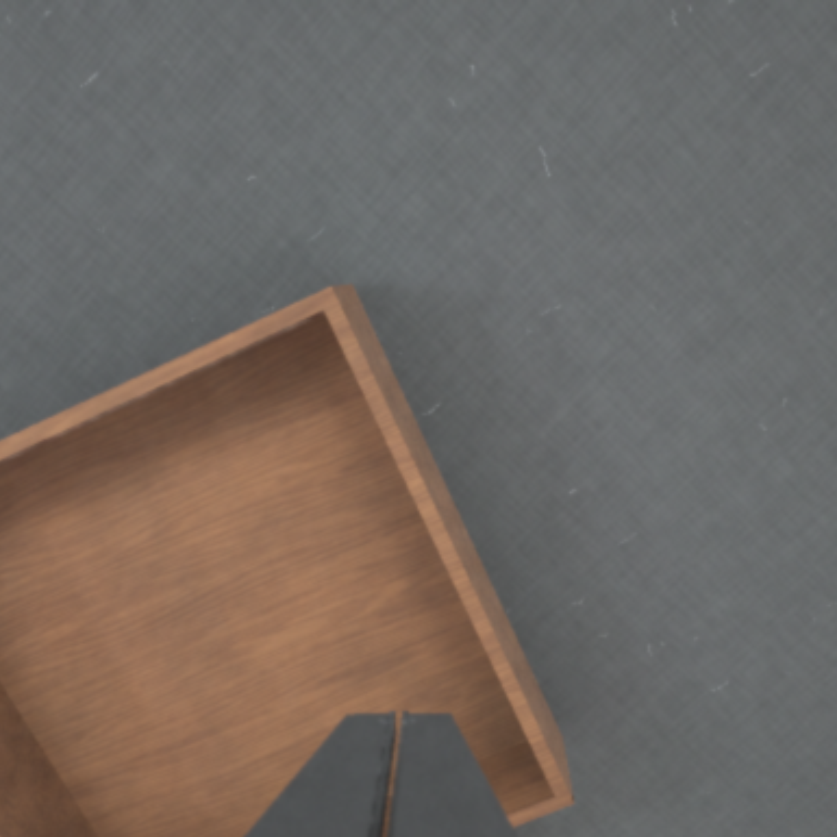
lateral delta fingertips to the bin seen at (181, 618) 15.2 cm left.
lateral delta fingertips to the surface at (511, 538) 3.7 cm right.
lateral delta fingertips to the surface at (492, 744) 2.6 cm right.
